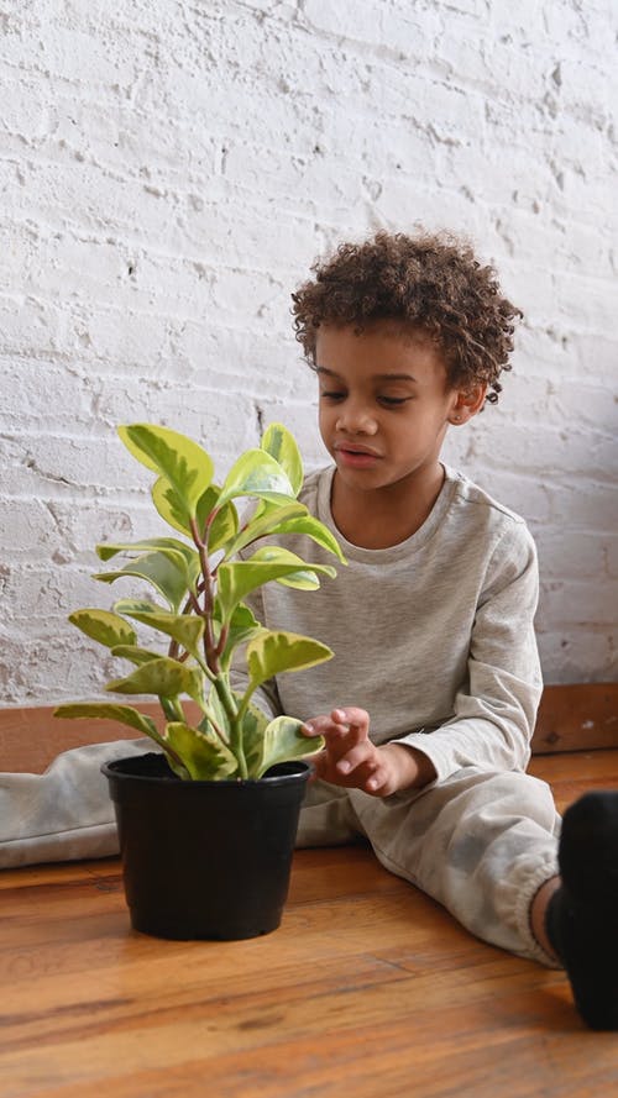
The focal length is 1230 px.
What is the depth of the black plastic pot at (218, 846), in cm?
104.1
